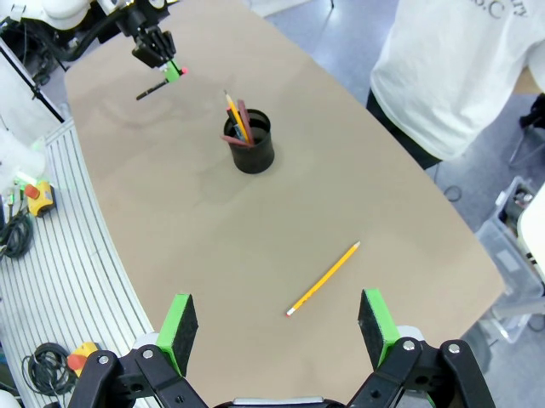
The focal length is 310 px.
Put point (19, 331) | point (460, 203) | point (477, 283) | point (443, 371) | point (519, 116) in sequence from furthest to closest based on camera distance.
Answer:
point (519, 116)
point (460, 203)
point (19, 331)
point (477, 283)
point (443, 371)

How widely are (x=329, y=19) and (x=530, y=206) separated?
7.168 ft

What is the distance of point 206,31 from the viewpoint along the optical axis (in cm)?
76.7

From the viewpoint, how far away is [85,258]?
2.316ft

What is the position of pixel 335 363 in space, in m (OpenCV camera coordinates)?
(0.104, 0.254, 0.468)

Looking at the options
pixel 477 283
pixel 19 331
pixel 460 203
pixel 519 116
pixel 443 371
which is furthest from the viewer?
pixel 519 116

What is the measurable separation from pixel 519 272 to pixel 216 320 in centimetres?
162.2

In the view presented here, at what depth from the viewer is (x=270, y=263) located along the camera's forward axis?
53.6 centimetres

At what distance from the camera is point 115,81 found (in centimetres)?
73.0

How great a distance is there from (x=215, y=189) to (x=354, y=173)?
0.888 ft

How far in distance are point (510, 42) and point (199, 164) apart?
2.147ft

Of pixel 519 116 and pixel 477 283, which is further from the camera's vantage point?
pixel 519 116

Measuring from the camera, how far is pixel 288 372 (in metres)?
0.47

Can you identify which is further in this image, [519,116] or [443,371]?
[519,116]

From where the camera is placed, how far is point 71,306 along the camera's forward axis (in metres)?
0.67

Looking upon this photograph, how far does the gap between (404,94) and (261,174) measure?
394 millimetres

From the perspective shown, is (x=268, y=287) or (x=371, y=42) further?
(x=371, y=42)

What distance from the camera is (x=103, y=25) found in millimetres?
414

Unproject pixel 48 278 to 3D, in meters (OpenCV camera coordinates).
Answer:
(-0.629, 0.187, 0.694)

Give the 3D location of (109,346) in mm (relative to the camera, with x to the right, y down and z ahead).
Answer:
(-396, 327, 628)

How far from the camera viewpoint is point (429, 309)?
484 millimetres

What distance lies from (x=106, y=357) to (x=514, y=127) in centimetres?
244.1

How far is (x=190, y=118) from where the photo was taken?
0.66 m
